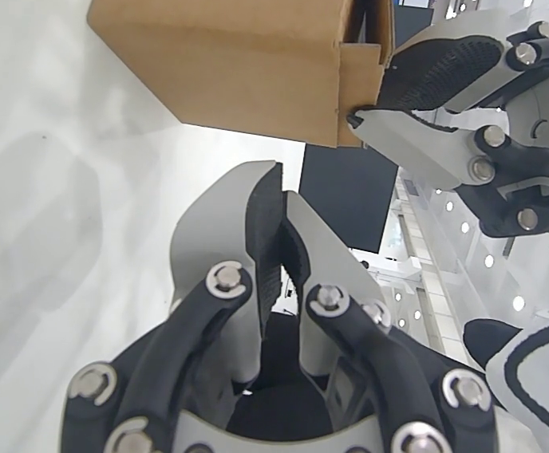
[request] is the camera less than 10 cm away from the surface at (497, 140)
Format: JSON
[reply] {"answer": false}
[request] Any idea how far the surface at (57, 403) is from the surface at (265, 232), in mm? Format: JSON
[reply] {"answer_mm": 104}
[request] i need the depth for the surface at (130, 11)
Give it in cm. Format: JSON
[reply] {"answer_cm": 11.1}
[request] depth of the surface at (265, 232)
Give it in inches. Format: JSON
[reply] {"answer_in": 4.1}
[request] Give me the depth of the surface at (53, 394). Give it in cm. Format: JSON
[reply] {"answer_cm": 13.5}
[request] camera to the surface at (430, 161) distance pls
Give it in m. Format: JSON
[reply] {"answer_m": 0.141}
